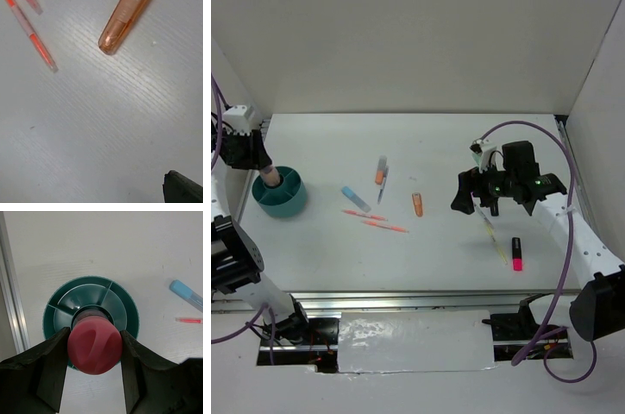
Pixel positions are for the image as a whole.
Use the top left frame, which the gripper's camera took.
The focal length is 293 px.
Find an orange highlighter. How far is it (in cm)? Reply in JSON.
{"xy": [125, 15], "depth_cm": 31.7}
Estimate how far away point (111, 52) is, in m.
0.334
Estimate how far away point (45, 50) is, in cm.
36.1
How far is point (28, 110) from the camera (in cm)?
37.2
